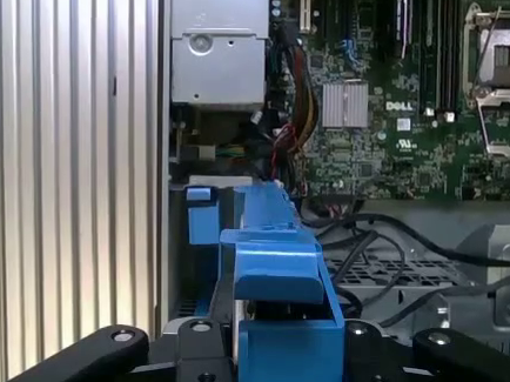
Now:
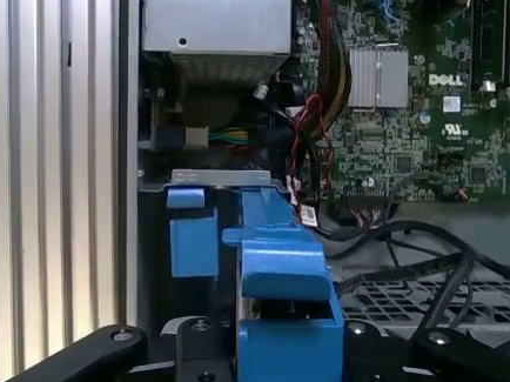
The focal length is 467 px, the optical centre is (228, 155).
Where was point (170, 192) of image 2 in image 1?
[188, 190]
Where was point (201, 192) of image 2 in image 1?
[208, 190]
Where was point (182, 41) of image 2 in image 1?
[196, 96]
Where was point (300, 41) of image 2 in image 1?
[286, 78]
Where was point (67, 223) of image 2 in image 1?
[113, 213]
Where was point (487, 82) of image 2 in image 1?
[427, 109]
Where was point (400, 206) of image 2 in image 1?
[364, 202]
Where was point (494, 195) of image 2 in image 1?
[437, 194]
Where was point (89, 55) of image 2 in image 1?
[130, 88]
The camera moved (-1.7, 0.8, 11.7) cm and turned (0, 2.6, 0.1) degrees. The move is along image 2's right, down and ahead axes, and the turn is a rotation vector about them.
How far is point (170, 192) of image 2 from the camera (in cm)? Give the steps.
Match in image 1: (188, 190)
Lens distortion: small
With the camera's turn undone = (188, 190) rotated by (0, -2.6, -0.1) degrees = (167, 190)
Disparity in x = 167 − 170 = -3 px, too small to triangulate
Depth by eye ≈ 20.5 cm
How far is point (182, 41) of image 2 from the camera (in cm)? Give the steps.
Match in image 1: (196, 96)
Lens distortion: small
With the camera's turn undone = (196, 96) rotated by (0, -2.6, -0.1) degrees = (175, 96)
Disparity in y = 96 − 41 = 55 px
Pixels from centre = 96 − 155 = -59 px
Depth = (focal length × move down − pixels from centre × move ahead) / disparity = (467 × 0.8 − (-59) × 11.7) / 55 = (373.6 − (-690.3)) / 55 = 1063.9 / 55 = 19.3 cm
